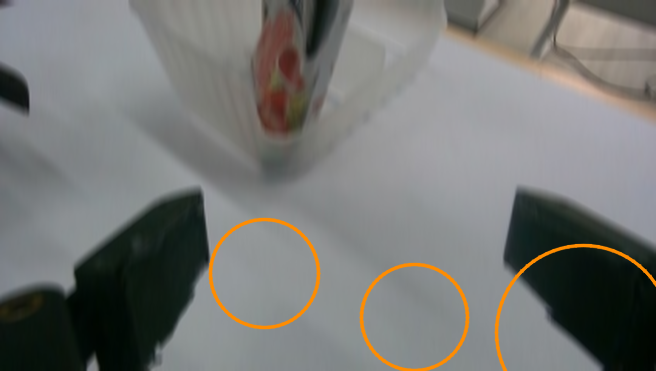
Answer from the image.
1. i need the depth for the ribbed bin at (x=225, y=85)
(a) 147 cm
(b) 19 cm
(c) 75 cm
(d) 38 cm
(b) 19 cm
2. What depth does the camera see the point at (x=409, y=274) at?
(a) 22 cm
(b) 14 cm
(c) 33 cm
(a) 22 cm
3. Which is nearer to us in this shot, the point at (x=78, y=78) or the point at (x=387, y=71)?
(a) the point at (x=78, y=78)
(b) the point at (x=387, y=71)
(b) the point at (x=387, y=71)
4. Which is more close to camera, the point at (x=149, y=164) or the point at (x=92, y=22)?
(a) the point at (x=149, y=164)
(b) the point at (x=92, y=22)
(a) the point at (x=149, y=164)
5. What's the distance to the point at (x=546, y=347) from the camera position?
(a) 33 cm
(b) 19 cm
(b) 19 cm
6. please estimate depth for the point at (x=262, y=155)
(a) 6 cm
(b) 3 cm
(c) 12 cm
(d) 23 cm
(d) 23 cm
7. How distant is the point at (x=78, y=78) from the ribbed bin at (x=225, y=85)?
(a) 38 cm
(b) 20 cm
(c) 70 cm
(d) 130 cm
(b) 20 cm
